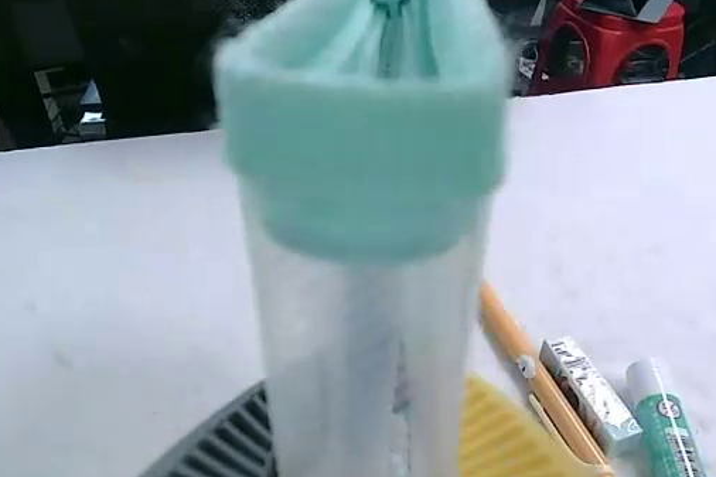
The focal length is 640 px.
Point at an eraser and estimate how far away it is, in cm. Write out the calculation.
Location: (592, 394)
Edge pixels: (553, 340), (627, 445)
Apparent size = sqrt((627 - 553)^2 + (445 - 340)^2) = 128 px
Real size: about 5.9 cm
Distance from the camera = focal length * real size / apparent size = 640 * 5.9 / 128 = 29.5 cm
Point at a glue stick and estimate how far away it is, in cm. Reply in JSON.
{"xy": [674, 449], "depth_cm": 26.4}
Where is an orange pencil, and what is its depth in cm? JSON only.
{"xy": [539, 384], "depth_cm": 29.9}
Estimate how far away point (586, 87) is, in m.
1.62
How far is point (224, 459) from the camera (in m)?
0.13
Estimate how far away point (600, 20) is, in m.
1.53
